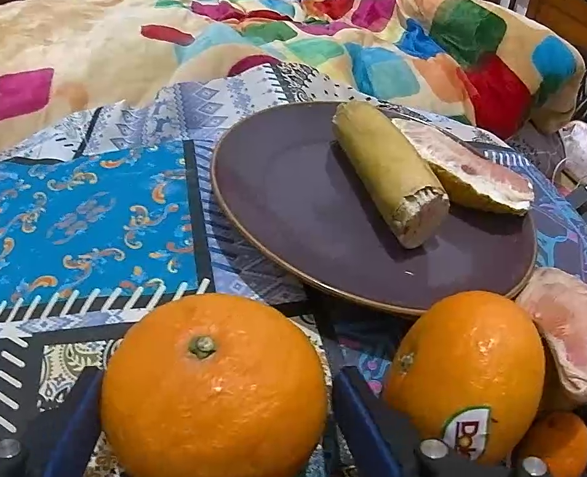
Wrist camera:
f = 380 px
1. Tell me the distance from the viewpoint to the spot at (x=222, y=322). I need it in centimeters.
10 centimeters
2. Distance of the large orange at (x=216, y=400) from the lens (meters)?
0.08 meters
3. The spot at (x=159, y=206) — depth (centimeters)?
20 centimeters
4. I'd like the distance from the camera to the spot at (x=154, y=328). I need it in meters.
0.10 meters
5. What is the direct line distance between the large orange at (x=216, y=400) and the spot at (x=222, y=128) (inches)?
13 inches
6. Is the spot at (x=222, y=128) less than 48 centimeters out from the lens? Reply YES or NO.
YES
